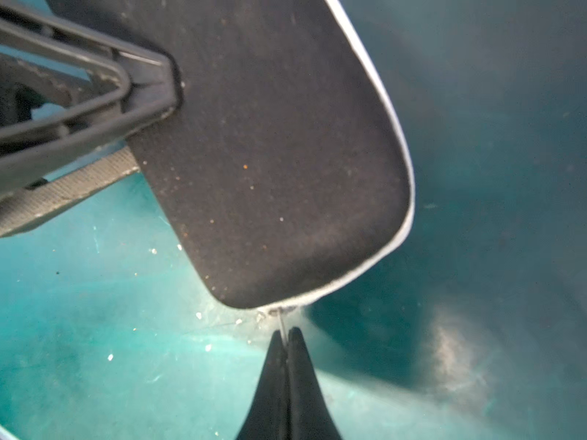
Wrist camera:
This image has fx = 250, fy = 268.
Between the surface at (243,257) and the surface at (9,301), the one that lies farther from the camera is the surface at (9,301).
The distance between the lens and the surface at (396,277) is 105 mm.
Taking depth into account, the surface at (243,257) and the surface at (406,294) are 68 mm apart.
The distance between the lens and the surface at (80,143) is 70 mm.
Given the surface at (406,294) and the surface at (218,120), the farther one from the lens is the surface at (406,294).
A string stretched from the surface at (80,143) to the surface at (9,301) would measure 189 mm.
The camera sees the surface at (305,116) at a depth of 79 mm.
